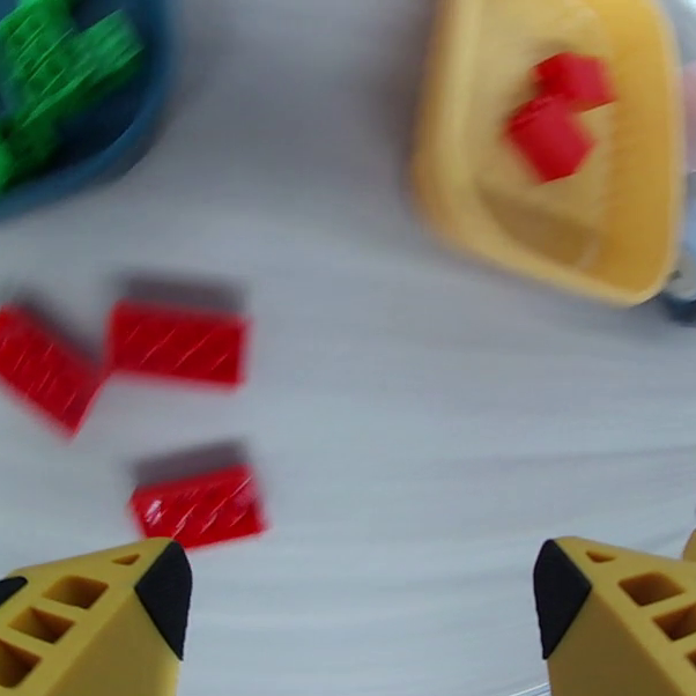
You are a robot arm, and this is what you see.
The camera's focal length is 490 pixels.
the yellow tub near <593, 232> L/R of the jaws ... right
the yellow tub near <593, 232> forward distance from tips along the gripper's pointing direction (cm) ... 22.5
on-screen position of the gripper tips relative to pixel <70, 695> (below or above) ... above
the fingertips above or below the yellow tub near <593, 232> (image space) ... below
